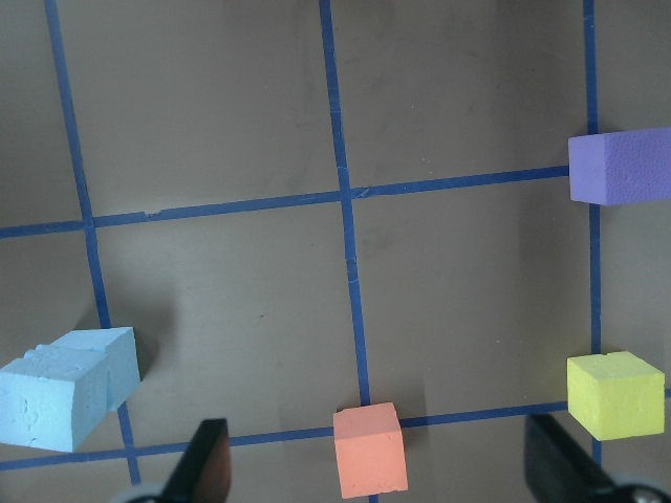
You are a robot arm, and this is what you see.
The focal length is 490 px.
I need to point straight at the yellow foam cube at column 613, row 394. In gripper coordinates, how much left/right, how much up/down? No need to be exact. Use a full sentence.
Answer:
The alignment correction needed for the yellow foam cube at column 613, row 394 in gripper coordinates is 23cm right and 10cm down.
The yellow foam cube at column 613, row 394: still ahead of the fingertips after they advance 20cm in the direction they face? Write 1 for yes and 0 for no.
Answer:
1
